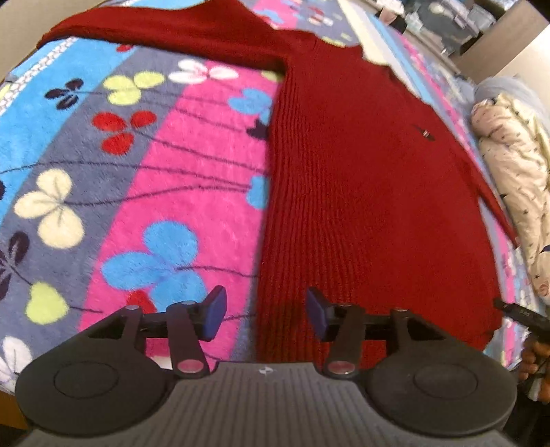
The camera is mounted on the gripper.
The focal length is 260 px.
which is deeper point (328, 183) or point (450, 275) Point (450, 275)
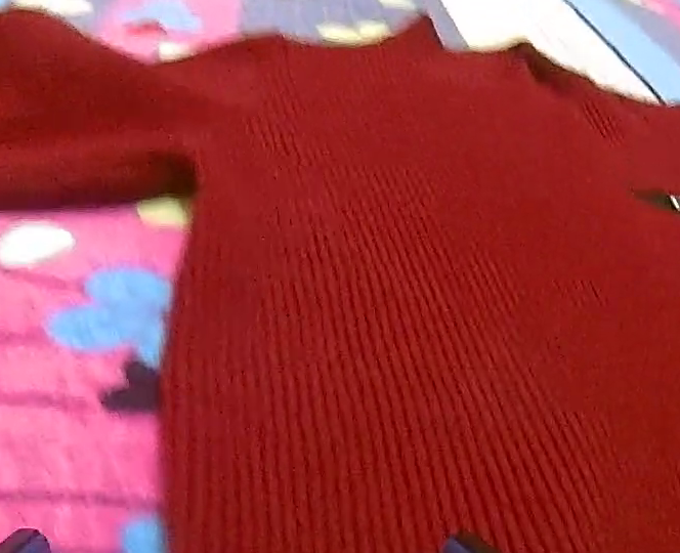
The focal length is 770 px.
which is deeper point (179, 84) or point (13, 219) Point (179, 84)
